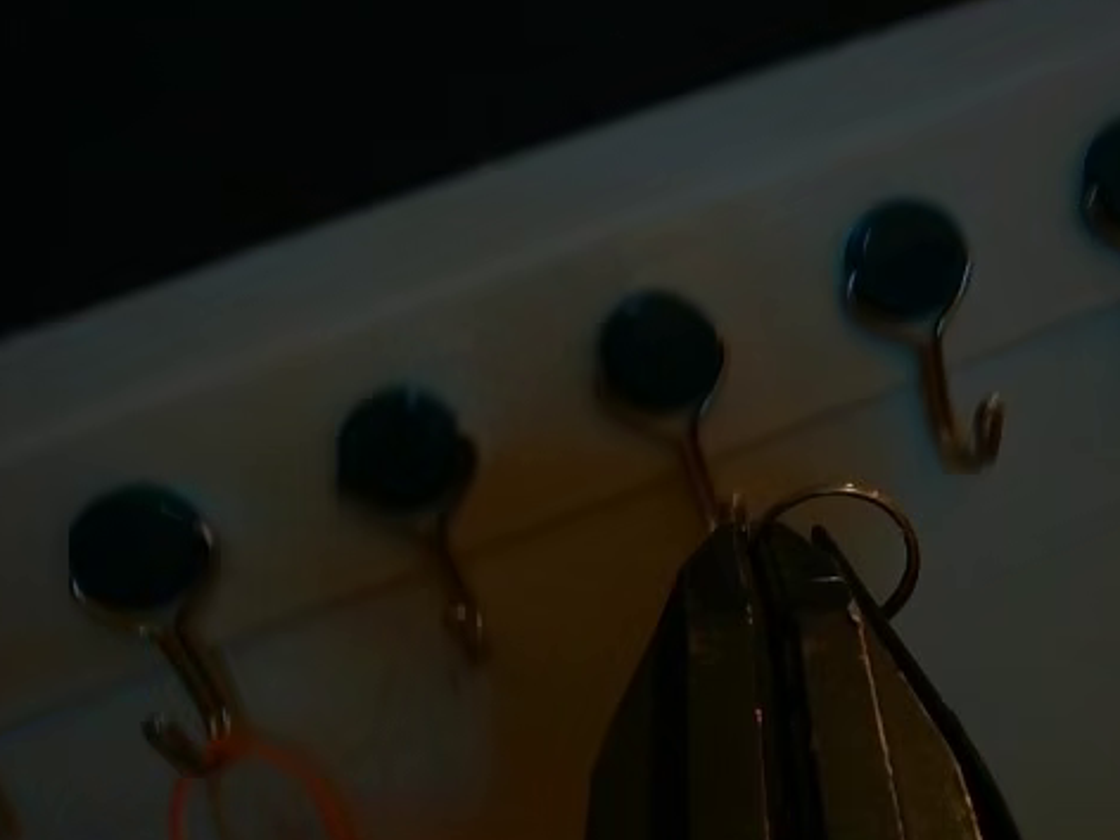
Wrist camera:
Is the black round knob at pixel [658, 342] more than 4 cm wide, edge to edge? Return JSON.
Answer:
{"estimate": false}
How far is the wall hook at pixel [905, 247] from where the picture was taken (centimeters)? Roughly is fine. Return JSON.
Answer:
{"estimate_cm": 15}
